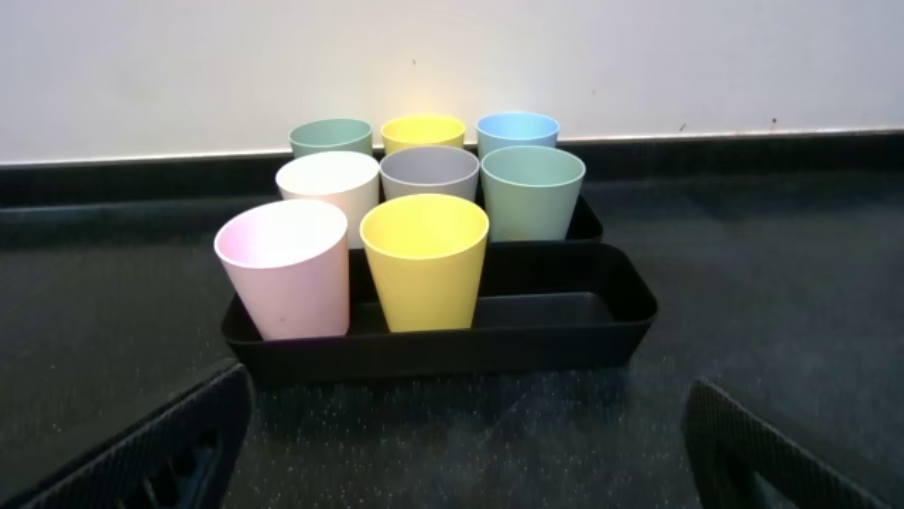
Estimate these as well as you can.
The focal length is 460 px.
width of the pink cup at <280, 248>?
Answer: 6.7 cm
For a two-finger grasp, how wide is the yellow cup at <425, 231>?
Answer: 6.3 cm
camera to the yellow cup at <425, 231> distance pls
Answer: 30.1 cm
